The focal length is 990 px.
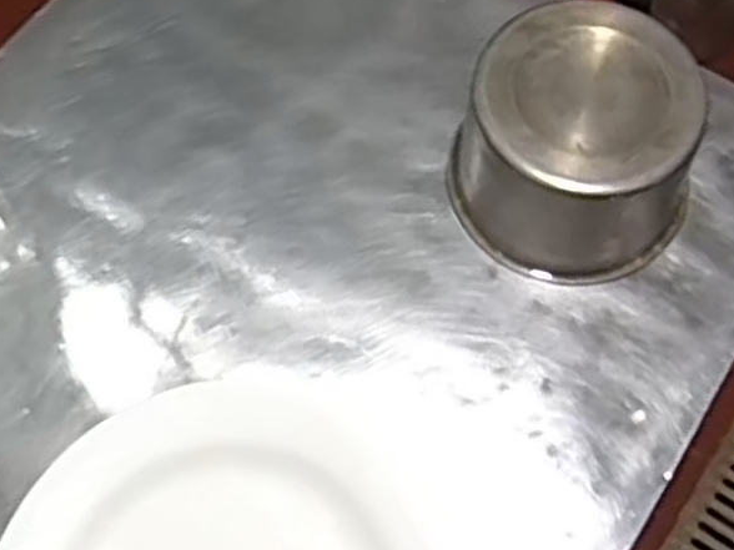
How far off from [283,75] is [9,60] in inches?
8.86

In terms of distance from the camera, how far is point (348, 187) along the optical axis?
2.436 feet

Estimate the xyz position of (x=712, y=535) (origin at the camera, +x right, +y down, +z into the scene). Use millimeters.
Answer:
(503, 379, 1444)

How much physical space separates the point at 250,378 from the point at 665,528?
0.966m

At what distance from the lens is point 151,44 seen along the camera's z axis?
0.805 metres

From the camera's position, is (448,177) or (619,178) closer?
(619,178)

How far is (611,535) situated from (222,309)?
0.305 meters

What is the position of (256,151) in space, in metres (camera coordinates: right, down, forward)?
(-0.084, -0.094, 0.756)

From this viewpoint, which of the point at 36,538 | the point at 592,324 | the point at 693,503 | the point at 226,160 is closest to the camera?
the point at 36,538

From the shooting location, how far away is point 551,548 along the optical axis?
629 millimetres

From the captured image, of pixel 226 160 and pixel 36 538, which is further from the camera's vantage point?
pixel 226 160

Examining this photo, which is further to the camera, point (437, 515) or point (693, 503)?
point (693, 503)

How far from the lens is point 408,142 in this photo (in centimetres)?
74.7

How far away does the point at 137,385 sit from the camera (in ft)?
2.273

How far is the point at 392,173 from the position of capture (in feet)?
2.434

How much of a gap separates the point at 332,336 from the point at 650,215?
0.782ft

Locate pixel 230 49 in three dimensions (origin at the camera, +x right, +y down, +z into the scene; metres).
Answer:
(-0.109, -0.180, 0.789)

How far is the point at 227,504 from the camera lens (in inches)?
24.59

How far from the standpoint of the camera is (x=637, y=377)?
0.674m

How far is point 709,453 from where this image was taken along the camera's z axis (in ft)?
4.873

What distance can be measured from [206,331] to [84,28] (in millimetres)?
290

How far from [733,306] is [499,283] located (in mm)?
165

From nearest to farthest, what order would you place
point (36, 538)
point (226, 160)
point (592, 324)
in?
1. point (36, 538)
2. point (592, 324)
3. point (226, 160)
